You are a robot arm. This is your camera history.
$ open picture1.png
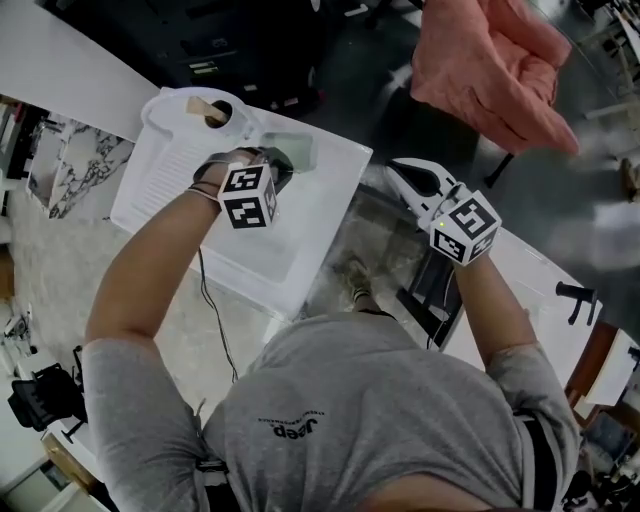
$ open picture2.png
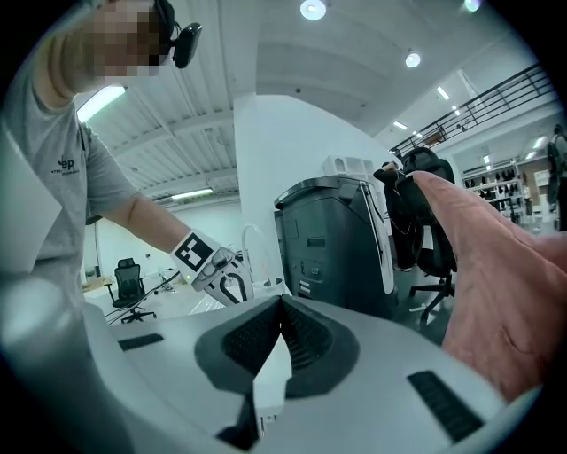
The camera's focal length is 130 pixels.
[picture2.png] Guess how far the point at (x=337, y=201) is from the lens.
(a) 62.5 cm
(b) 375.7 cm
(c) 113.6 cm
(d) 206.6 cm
(a)

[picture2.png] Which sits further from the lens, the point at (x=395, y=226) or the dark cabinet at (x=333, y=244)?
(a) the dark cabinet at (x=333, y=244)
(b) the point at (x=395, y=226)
(b)

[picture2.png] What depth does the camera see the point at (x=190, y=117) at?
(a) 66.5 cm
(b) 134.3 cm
(b)

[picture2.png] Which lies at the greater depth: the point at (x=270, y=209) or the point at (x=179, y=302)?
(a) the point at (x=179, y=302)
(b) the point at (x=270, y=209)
(a)

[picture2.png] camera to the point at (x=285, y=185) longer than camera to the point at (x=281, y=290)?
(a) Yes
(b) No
(a)

